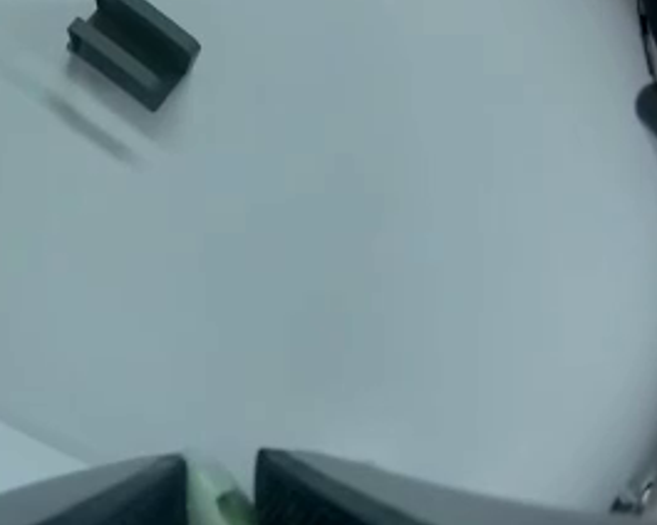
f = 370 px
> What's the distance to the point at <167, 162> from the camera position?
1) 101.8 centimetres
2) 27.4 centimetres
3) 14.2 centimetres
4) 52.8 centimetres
4
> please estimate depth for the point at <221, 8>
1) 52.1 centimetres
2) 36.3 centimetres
1
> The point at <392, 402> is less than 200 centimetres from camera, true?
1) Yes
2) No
1
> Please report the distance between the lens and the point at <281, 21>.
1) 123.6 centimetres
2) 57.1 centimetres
2
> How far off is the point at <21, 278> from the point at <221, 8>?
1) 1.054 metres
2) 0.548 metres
2
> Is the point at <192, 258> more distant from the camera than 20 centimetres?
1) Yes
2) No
1
